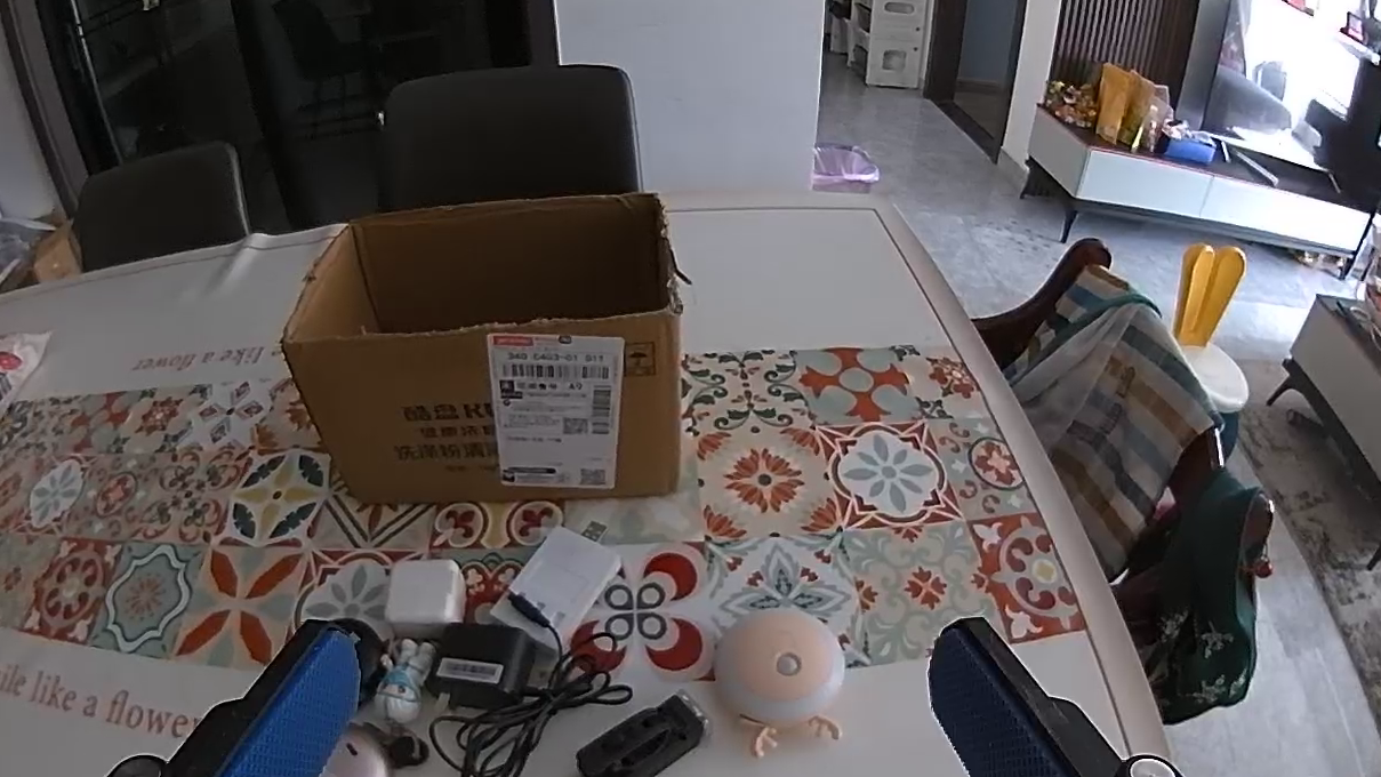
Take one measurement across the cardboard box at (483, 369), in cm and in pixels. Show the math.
True size ≈ 20.5 cm
Edge pixels: (477, 204), (488, 499)
Apparent size = √((488 - 477)² + (499 - 204)²) = 295 px
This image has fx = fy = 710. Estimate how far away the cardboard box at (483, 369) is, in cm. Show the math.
Distance = focal length · true size / apparent size = 710 · 20.5 / 295 = 49.3 cm
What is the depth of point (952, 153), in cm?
271.4
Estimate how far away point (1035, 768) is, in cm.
7.2
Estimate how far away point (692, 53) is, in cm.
142.0
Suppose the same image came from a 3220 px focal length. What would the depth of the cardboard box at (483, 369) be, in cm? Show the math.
Distance = focal length · true size / apparent size = 3220 · 20.5 / 295 = 223.8 cm
